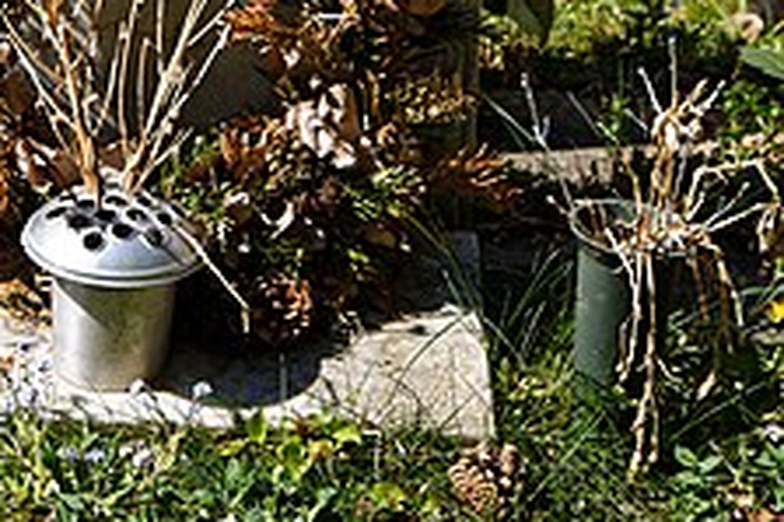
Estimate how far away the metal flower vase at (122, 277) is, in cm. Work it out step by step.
Edge pixels: (110, 186), (110, 394)
Actual size ≈ 32.9 cm
Apparent size = 394 − 186 = 208 px
Focal length ≈ 2650 px
Distance from the camera = focal length × actual size / apparent size = 2650 × 32.9 / 208 = 419.2 cm
